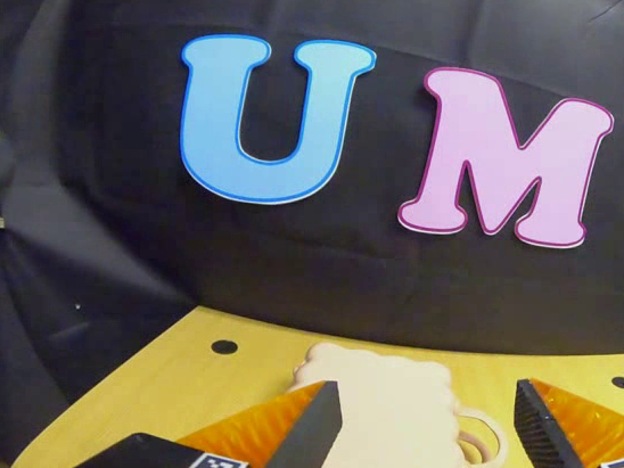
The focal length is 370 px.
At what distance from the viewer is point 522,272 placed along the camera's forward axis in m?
0.588

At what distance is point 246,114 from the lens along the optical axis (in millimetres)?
574

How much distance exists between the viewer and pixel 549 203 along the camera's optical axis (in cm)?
53.5

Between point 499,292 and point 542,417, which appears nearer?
point 542,417

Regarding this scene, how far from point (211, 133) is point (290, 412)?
21.82 inches

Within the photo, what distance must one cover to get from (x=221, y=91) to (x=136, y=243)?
1.291 ft

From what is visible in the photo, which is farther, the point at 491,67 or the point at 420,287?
the point at 420,287

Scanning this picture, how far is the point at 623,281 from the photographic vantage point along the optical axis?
54.5cm

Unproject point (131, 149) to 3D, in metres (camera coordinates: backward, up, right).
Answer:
(-0.636, 0.172, -0.365)

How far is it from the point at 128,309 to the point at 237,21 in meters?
0.709

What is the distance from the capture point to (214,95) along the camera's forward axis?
1.857 feet

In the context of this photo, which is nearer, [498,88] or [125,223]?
[498,88]

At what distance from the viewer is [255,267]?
27.32 inches

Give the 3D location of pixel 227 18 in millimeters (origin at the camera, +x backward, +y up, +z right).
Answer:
(-549, 426, -191)

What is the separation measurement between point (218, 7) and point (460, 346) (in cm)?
89.9

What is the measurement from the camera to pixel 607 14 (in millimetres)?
410

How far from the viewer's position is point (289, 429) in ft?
0.359
